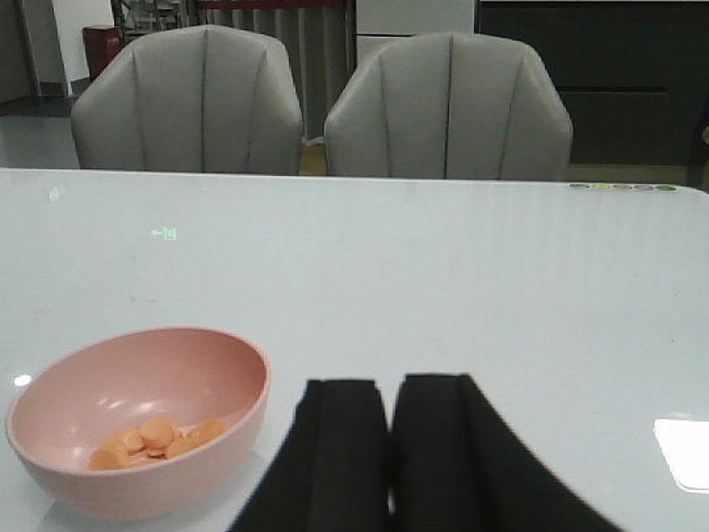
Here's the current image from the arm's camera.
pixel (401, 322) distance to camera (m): 0.54
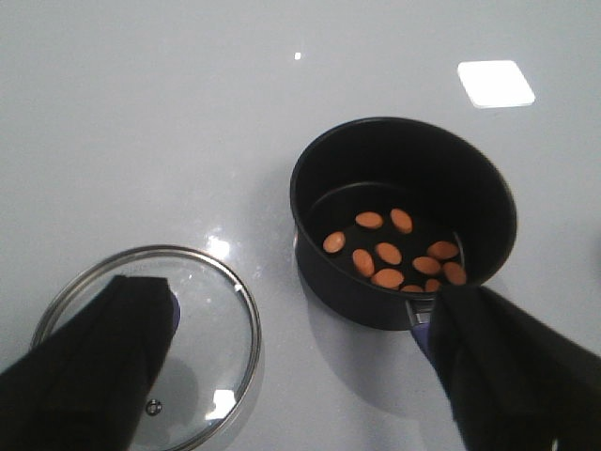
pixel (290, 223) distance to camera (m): 0.44
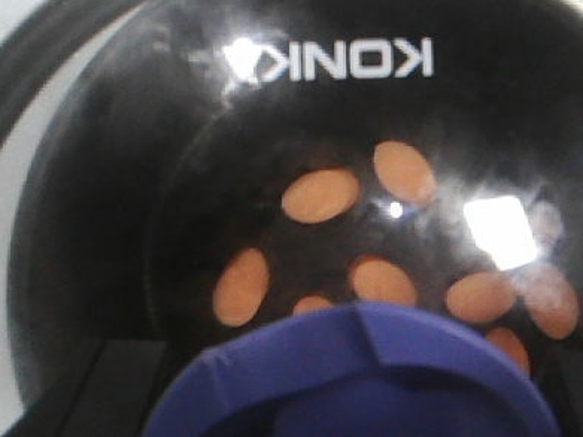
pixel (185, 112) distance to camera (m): 0.23
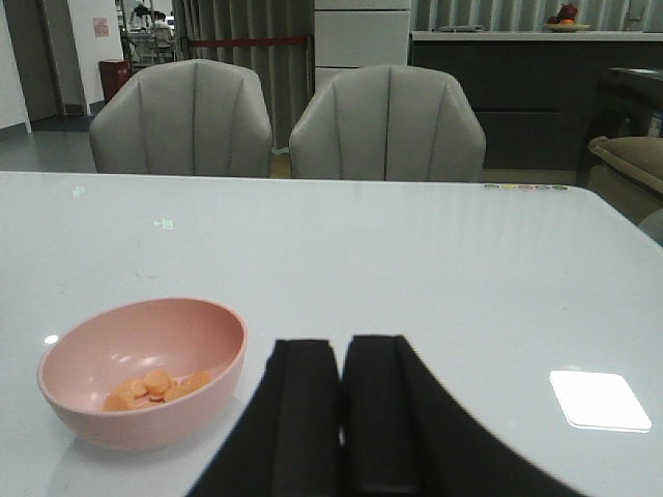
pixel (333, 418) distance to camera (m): 0.09
